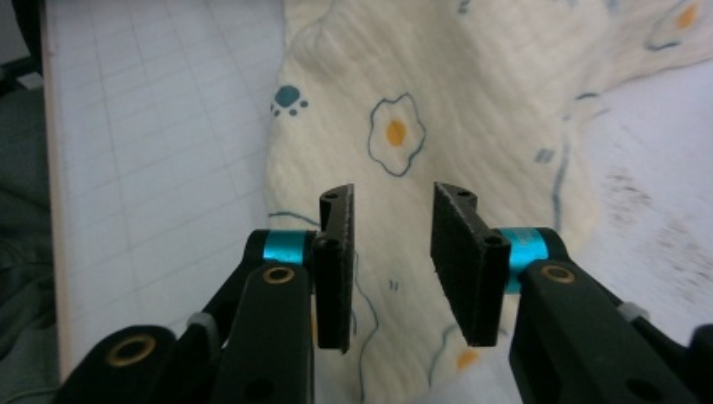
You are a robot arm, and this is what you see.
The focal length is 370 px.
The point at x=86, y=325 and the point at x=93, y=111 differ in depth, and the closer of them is the point at x=86, y=325.
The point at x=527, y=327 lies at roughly 6.8 cm from the camera.
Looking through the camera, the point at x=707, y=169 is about 14.7 cm away.
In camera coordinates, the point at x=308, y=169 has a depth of 16.0 cm.
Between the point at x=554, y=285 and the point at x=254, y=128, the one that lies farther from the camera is the point at x=254, y=128.
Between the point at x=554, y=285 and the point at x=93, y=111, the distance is 22.9 cm.
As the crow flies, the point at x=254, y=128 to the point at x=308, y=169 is 4.0 cm.
